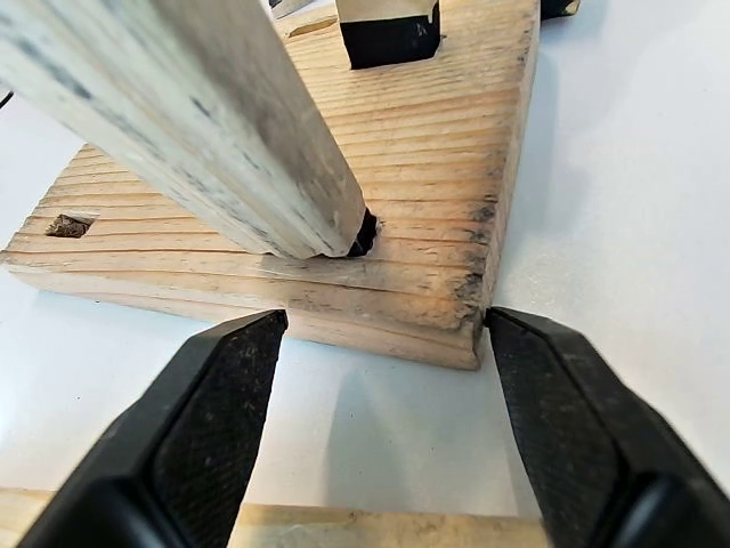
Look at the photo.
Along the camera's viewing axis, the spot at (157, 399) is 0.058 m out.
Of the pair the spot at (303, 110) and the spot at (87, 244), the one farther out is the spot at (87, 244).
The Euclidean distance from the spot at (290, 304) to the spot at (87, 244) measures 0.118 m.
